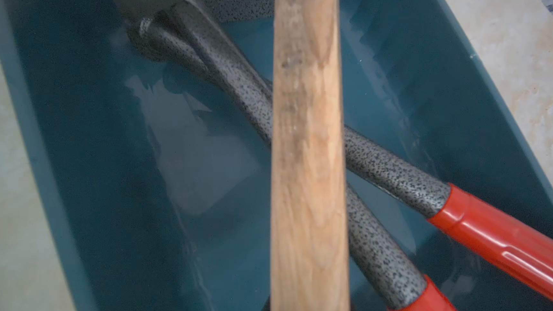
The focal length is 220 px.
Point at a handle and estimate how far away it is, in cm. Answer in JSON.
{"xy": [538, 261], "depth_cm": 10.5}
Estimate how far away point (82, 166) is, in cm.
11.0
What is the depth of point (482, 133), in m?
0.152
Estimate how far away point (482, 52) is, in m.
0.252
